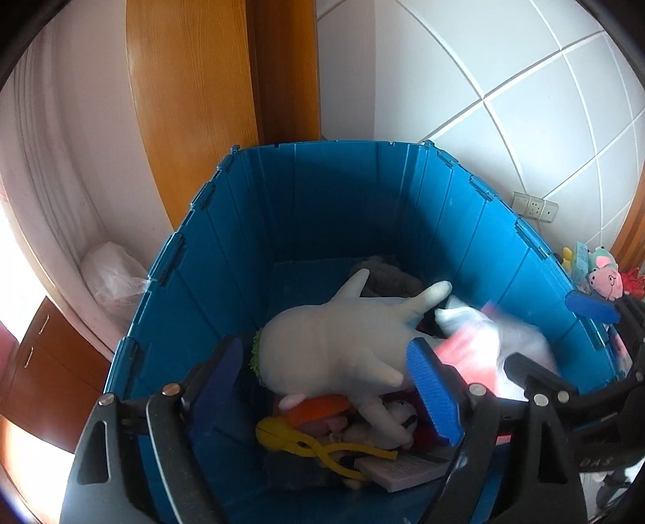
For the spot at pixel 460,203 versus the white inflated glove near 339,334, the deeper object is the spot at pixel 460,203.
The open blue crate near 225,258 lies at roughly 311 mm from the camera.
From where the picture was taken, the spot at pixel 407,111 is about 494 mm away.
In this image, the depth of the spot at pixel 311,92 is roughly 401 mm.
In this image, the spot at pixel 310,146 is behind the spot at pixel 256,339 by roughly 141 mm.
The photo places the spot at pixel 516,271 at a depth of 231 mm.
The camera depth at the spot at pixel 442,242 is 408 mm.
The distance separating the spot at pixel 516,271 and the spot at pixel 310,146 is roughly 415 mm.
